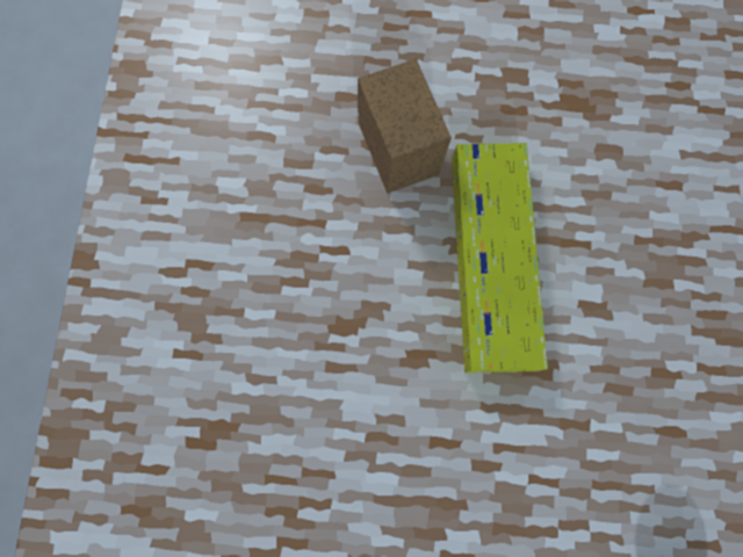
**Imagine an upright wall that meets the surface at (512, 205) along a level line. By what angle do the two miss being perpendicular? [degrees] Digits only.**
0

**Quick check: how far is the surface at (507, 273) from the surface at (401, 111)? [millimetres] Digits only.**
184

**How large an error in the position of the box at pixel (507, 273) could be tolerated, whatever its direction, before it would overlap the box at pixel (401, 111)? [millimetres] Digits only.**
15

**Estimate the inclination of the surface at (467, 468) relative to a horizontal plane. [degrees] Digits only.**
0

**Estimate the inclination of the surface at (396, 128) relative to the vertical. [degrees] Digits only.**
90

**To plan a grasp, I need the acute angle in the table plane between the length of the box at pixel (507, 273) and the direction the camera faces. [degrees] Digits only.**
6

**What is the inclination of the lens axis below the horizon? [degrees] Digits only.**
78

